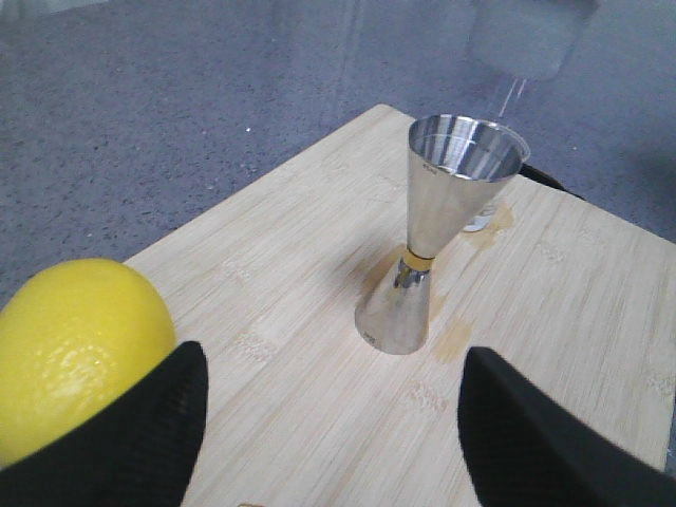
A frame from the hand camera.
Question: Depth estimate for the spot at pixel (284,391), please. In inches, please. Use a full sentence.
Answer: Seen from the camera, the spot at pixel (284,391) lies at a depth of 9.6 in.

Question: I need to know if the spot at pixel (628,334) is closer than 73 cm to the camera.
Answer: yes

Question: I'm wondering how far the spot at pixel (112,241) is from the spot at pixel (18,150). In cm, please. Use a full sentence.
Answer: From the spot at pixel (18,150) to the spot at pixel (112,241) it is 11.2 cm.

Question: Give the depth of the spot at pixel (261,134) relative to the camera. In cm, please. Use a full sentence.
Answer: The spot at pixel (261,134) lies at roughly 43.1 cm from the camera.

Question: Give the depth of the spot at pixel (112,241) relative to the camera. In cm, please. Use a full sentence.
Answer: Seen from the camera, the spot at pixel (112,241) lies at a depth of 31.5 cm.

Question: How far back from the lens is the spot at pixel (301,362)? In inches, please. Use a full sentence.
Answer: From where the picture was taken, the spot at pixel (301,362) is about 10.1 in away.

